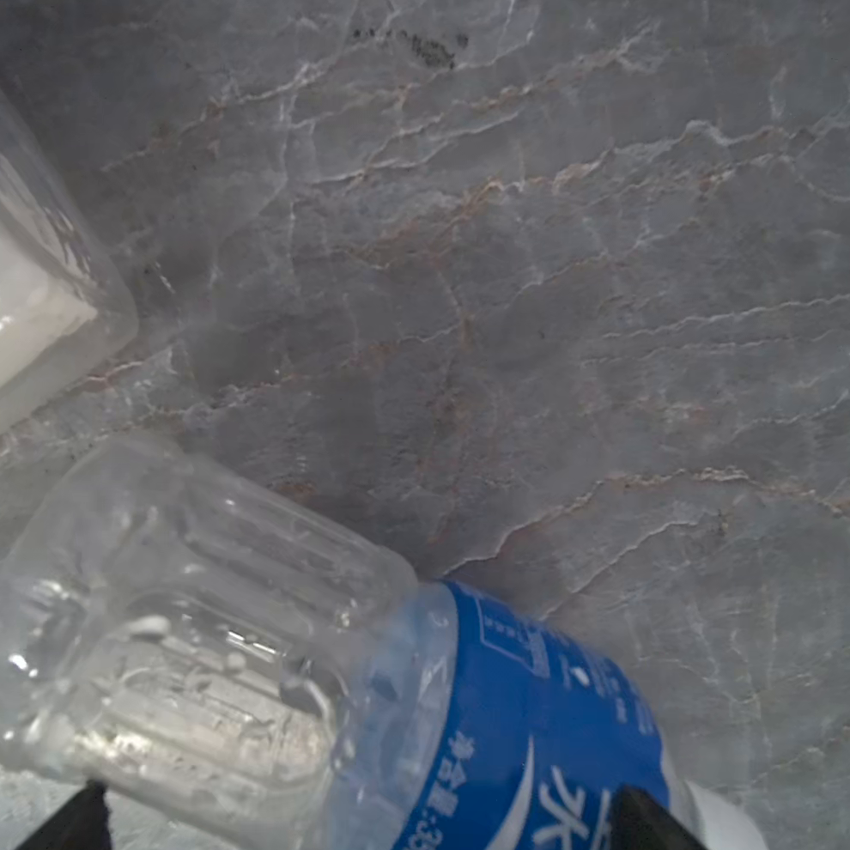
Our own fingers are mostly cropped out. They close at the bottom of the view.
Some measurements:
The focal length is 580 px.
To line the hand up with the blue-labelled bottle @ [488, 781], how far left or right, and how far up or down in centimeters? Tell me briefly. 2.2cm right and 0.6cm up, roughly.
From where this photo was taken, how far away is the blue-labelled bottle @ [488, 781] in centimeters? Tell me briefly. 9.4cm or so.
